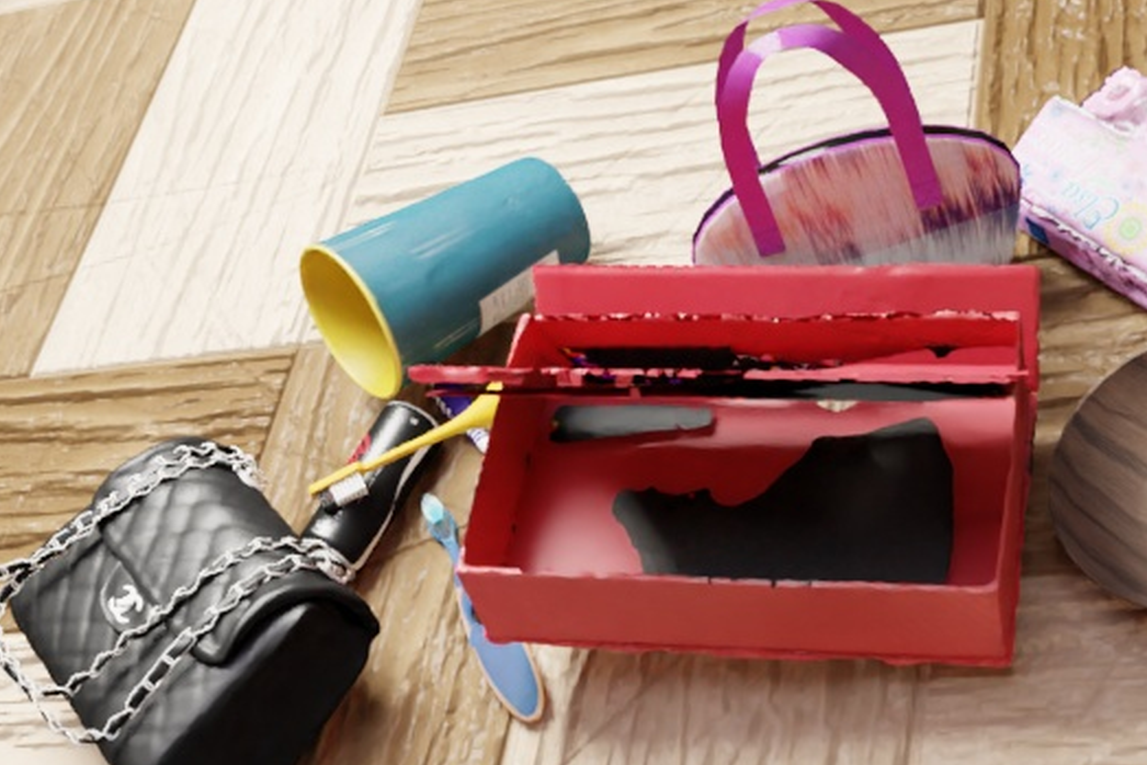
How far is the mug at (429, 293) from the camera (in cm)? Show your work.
Edge pixels: (312, 323), (559, 221)
Actual size: about 12.4 cm
Size in the image = sqrt((559 - 312)^2 + (323 - 221)^2) = 267 px
Focal length: about 2010 px
Depth = focal length * actual size / size in the image = 2010 * 12.4 / 267 = 93.3 cm
